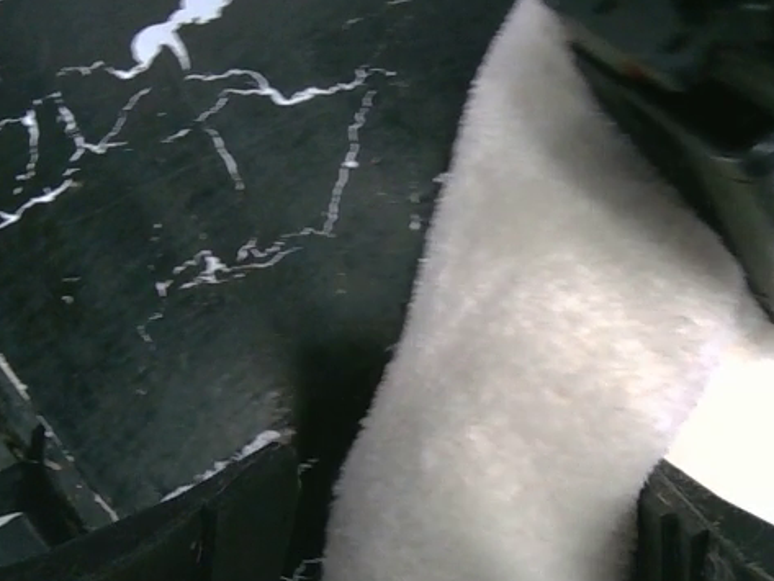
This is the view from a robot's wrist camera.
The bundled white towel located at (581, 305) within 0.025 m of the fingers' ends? No.
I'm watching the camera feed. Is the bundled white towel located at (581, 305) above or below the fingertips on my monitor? Above.
